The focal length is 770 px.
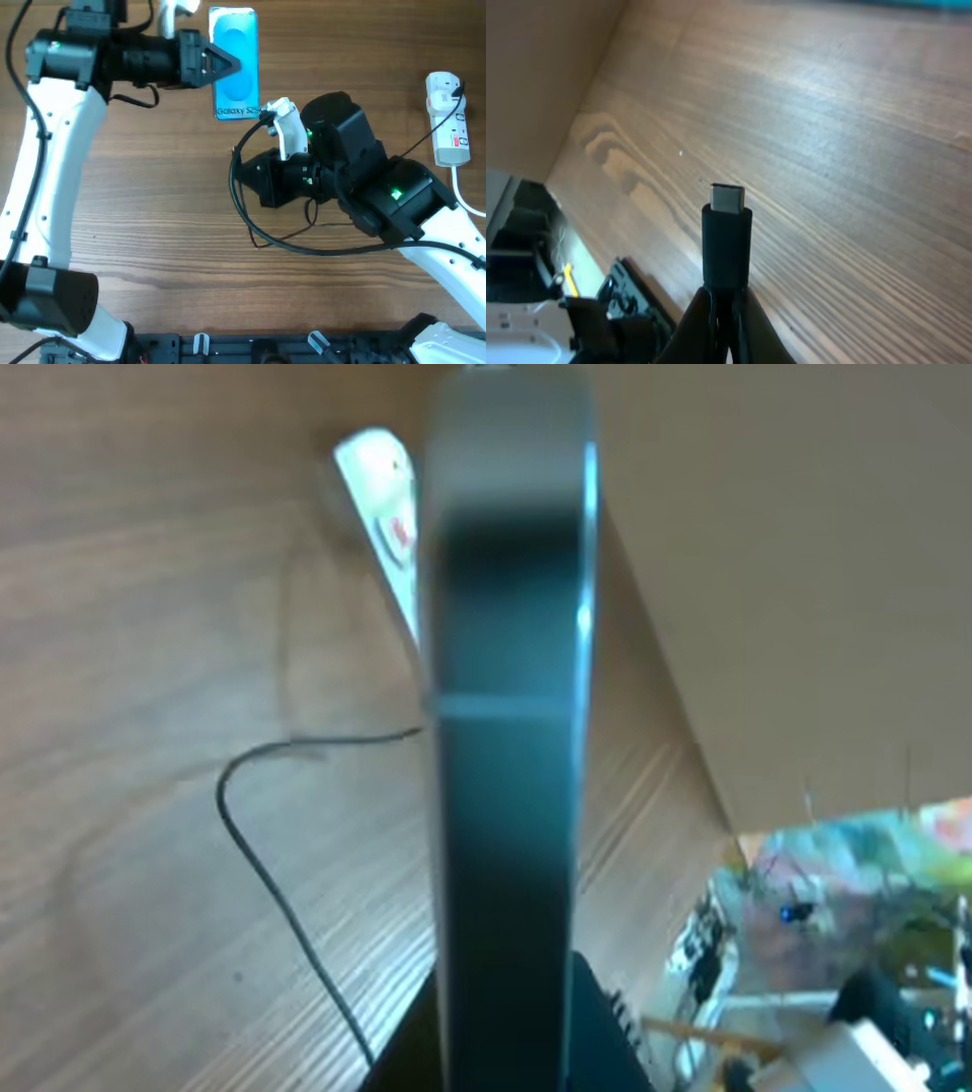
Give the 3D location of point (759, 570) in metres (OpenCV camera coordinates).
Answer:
(0.304, -0.177, 0.838)

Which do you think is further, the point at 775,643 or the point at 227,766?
the point at 775,643

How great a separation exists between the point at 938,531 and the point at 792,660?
0.650ft

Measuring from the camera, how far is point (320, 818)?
1.631ft

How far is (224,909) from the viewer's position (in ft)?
1.426

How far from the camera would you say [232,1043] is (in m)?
0.421

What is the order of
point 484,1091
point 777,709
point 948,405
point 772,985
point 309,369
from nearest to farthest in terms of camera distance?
point 484,1091 < point 309,369 < point 948,405 < point 777,709 < point 772,985

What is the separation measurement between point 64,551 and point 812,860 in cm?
235.1

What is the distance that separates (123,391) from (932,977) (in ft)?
7.148

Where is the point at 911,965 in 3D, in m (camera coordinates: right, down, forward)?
(1.163, 0.651, 2.035)

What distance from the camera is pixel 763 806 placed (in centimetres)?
95.4

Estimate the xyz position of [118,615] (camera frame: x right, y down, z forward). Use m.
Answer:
(-0.200, -0.062, 0.424)

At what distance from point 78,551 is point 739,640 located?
2.282ft

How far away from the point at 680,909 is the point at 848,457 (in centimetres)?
50.5

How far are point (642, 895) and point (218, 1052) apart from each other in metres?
0.477

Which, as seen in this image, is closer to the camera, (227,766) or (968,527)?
(227,766)

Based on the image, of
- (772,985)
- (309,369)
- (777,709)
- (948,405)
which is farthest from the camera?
(772,985)

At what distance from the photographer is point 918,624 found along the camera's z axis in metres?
0.776

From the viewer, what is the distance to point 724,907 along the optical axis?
2496 millimetres

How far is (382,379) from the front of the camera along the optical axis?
2.106 feet

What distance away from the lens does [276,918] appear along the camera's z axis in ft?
1.501

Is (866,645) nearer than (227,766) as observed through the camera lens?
No

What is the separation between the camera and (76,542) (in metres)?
0.414
